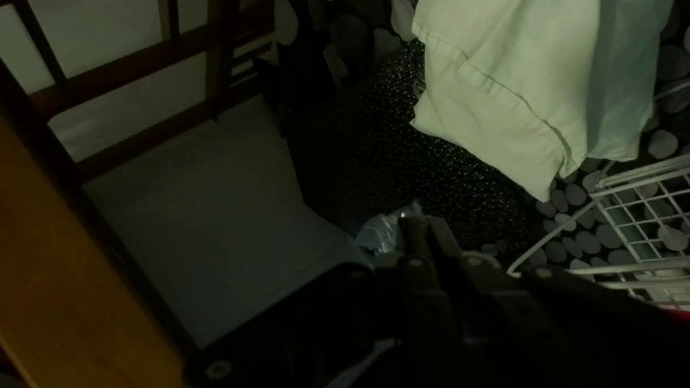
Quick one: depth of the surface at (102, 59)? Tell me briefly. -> The surface at (102, 59) sits about 960 millimeters away.
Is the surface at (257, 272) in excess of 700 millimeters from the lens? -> yes
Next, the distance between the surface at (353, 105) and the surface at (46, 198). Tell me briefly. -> roughly 585 millimeters
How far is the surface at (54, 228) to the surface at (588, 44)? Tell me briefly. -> 471 millimeters or so.
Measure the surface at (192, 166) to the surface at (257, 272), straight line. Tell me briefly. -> It comes to 406 millimeters.
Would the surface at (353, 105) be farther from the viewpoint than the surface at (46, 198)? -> yes
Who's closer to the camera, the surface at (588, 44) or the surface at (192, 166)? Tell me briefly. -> It's the surface at (588, 44).
